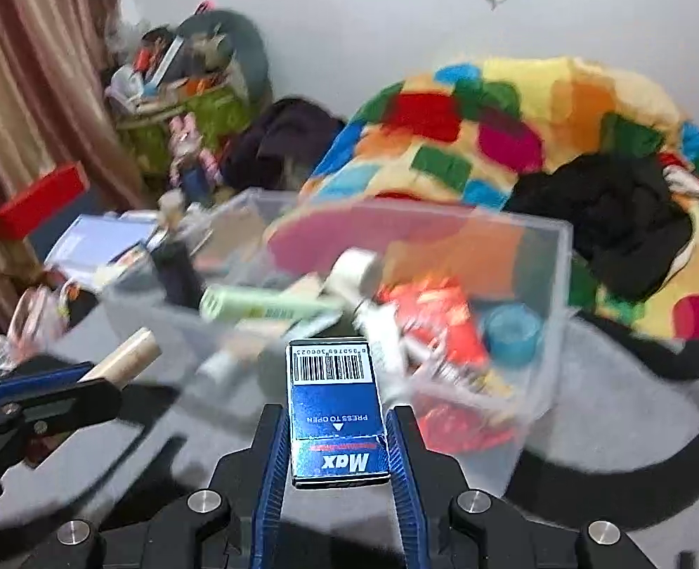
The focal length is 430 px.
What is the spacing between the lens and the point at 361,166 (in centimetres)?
75.0

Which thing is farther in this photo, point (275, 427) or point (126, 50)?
point (126, 50)

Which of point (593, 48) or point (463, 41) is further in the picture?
point (463, 41)

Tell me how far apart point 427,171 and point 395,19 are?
46.09 inches

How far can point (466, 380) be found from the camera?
0.730 ft

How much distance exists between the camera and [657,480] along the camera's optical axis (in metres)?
0.17

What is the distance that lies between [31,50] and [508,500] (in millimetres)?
2087

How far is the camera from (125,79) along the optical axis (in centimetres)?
172.4

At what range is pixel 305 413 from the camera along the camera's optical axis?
118 millimetres

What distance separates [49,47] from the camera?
1.31 metres

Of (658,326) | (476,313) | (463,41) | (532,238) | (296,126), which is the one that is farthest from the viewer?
(463,41)

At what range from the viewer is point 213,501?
0.07 meters

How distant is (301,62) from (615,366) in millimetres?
1873

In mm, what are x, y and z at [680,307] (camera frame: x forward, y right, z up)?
(418, 406, -20)

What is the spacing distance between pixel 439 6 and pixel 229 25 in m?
0.91

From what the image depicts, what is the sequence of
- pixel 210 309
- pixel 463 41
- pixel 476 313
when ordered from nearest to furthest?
pixel 210 309, pixel 476 313, pixel 463 41

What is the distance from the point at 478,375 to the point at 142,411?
0.691ft

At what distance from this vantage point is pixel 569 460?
0.19m

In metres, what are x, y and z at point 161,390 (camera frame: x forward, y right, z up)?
(0.269, -0.128, -0.071)

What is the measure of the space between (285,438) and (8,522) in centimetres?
22.6

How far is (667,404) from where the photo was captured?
200 mm

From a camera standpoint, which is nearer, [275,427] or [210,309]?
[275,427]

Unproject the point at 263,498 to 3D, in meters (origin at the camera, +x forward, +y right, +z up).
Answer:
(0.077, -0.017, -0.042)
